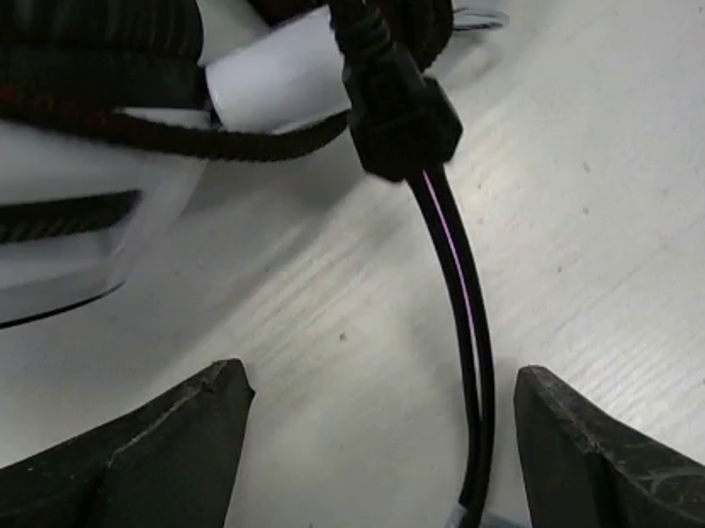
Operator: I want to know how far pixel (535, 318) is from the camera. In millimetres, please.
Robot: 153
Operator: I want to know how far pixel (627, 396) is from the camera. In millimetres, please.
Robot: 149
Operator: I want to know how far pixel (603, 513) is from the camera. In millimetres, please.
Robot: 80
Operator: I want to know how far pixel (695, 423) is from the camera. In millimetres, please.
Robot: 148
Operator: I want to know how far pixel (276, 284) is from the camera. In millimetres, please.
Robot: 157
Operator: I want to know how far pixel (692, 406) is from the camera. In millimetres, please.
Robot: 148
